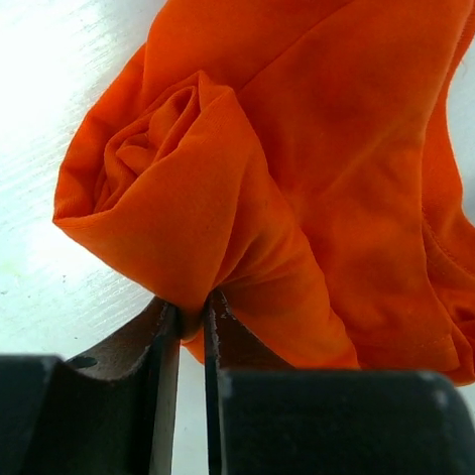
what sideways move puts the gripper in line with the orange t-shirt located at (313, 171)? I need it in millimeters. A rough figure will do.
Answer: Right: 45mm.
